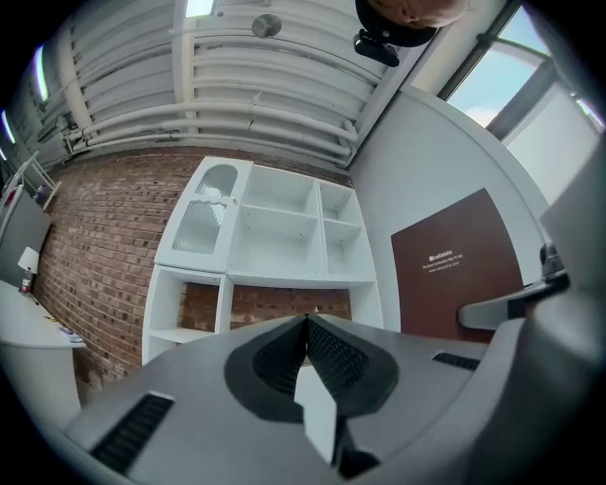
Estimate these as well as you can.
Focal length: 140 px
distance to the point at column 317, row 127 minus distance to the point at column 312, row 235 (cm)	29
distance to the point at column 325, row 215 minus distance to the point at column 339, row 277 (cm)	47
real distance the point at column 352, row 229 to the point at column 262, row 259 (cm)	55
sensor-to-point at column 262, row 259 distance (cm)	79
the point at column 312, row 235 ↔ the point at column 350, row 274 distance (cm)	36
